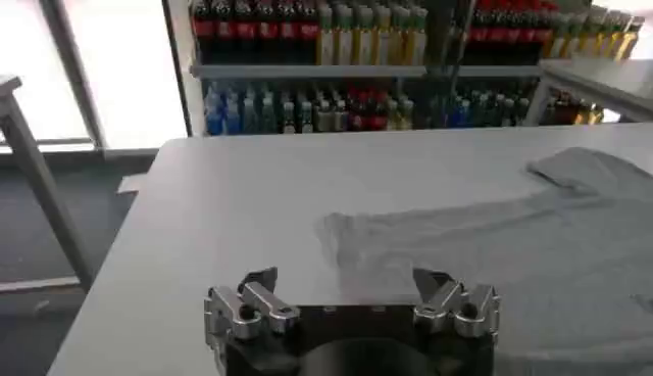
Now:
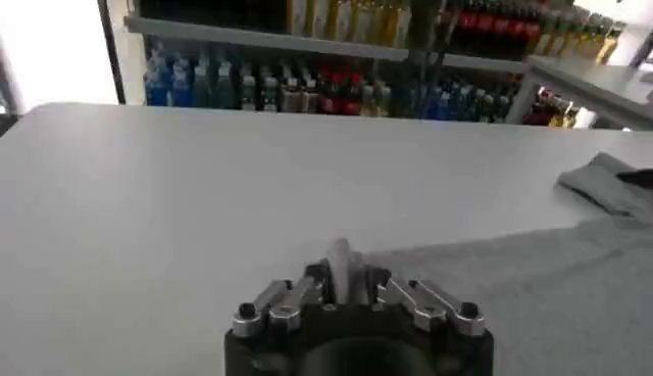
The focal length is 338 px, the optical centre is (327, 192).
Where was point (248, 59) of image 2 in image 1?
[287, 88]
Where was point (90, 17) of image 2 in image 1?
[157, 66]
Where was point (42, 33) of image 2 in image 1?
[122, 83]
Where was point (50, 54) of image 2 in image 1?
[127, 99]
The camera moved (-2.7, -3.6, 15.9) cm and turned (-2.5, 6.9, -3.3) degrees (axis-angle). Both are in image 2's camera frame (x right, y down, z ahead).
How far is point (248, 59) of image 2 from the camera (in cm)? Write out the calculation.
Same point in image 1: (287, 88)
Lens distortion: small
With the camera's turn undone = (287, 88) rotated by (2.5, -6.9, 3.3) degrees = (251, 66)
Disparity in y = 66 − 59 = 7 px, too small to triangulate
Depth by eye ≈ 110.2 cm
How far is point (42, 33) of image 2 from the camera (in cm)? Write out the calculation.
Same point in image 1: (122, 83)
Lens distortion: small
With the camera's turn undone = (122, 83) rotated by (2.5, -6.9, 3.3) degrees = (65, 42)
Disparity in x = 65 − 42 = 23 px
Pixels from centre = 65 − 327 = -262 px
Depth = (focal length × move right − pixels from centre × move ahead) / disparity = (338 × (-2.7) − (-262) × 15.9) / 23 = (-912.6 − (-4165.8)) / 23 = 3253.2 / 23 = 141.4 cm
